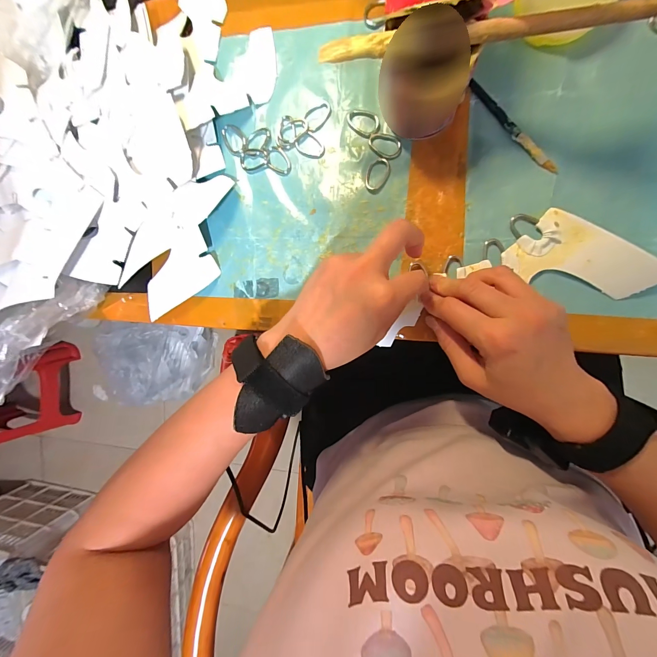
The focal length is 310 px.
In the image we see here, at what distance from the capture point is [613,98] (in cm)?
24.0

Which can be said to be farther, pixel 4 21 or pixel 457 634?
pixel 4 21

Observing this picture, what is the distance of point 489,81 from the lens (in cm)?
25.0

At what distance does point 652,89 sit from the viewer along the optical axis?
0.770ft

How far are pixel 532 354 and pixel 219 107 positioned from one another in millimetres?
326

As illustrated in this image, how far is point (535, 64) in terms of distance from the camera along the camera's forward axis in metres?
0.244

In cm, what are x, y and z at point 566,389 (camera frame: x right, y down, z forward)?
(17.0, 4.3, 21.9)

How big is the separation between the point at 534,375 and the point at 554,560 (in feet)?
0.349

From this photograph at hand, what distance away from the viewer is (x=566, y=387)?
0.219 metres

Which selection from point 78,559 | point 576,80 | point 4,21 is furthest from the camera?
point 4,21

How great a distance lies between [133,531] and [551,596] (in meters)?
0.256

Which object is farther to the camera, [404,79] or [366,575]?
[404,79]

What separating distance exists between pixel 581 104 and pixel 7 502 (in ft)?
6.142

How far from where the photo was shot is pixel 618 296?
0.828 feet

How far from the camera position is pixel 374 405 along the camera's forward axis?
441 mm

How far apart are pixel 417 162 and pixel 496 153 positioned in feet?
0.209

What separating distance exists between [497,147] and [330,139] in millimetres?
143

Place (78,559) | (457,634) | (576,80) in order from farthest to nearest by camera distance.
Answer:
(576,80)
(78,559)
(457,634)

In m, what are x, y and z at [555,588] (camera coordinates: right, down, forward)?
(0.114, 0.131, 0.154)

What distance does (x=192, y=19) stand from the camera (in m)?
0.279

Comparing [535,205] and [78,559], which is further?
[535,205]

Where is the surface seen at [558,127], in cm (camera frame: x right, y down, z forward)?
(18.6, -16.2, 24.8)

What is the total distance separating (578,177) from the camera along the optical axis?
0.247m
